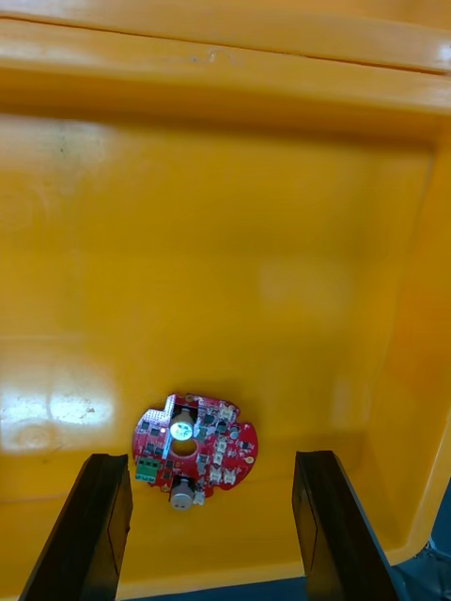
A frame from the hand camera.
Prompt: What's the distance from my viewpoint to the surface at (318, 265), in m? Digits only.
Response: 0.243

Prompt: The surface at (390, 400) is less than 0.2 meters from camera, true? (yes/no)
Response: No

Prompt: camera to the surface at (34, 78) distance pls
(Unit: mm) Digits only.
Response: 142

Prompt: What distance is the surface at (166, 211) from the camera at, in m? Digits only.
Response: 0.216

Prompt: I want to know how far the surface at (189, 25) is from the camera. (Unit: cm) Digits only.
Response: 13.3

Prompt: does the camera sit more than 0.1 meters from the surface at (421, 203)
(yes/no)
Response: Yes

